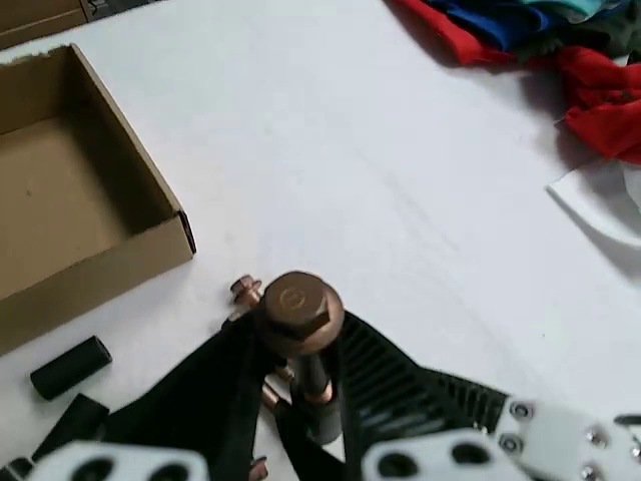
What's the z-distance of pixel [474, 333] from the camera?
~284 millimeters
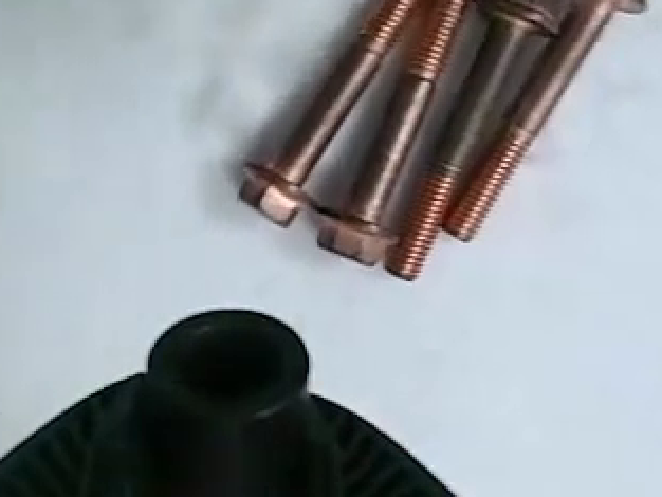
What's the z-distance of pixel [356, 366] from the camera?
~237 millimeters
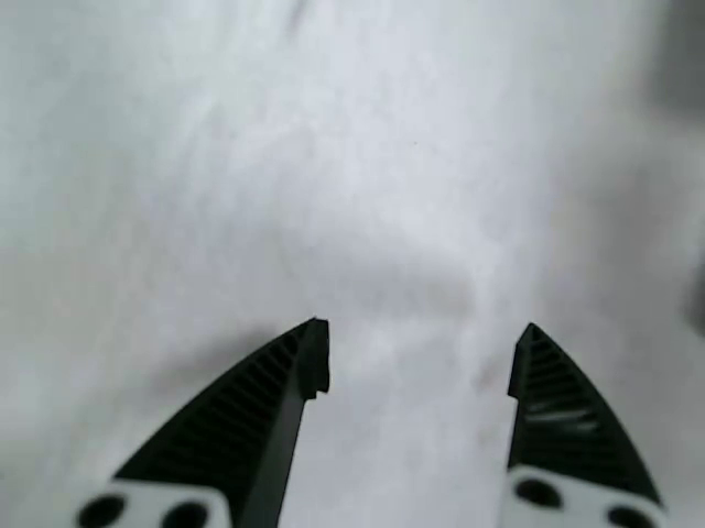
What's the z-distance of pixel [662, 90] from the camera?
~147 millimeters
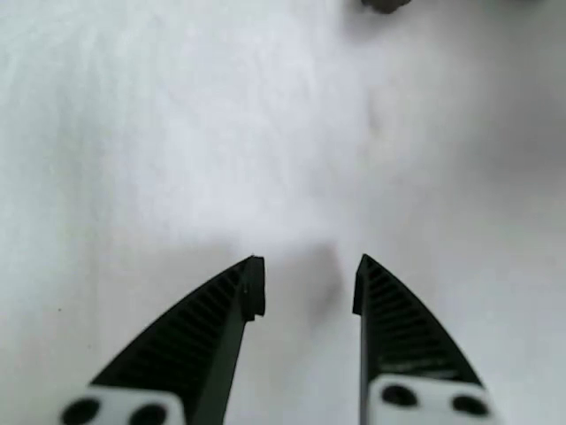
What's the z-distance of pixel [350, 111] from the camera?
~144 millimeters
